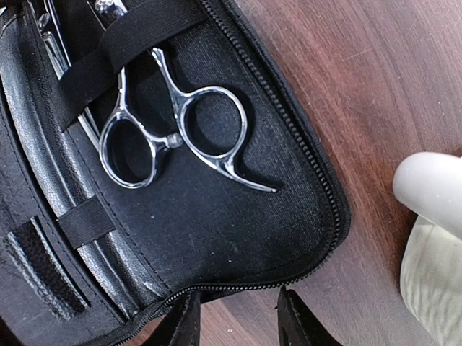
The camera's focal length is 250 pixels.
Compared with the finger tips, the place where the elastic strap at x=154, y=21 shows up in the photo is higher.
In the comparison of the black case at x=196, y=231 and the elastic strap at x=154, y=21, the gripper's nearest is the black case.
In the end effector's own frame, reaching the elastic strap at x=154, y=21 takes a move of 1.2 inches left, 4.2 inches up and 0.9 inches forward.
